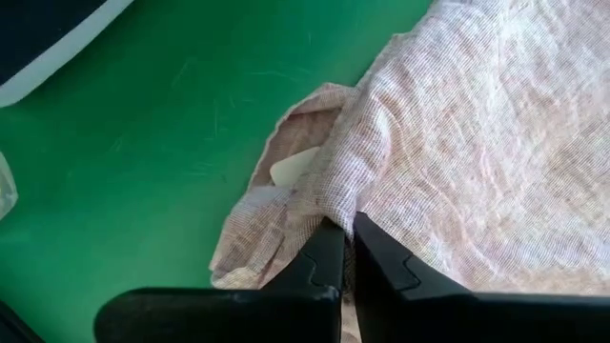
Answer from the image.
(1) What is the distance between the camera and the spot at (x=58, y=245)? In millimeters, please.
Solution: 175
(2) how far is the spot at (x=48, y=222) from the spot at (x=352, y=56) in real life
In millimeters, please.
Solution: 205
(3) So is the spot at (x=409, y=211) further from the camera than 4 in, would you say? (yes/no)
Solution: yes
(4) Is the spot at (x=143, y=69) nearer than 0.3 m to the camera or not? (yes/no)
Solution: yes
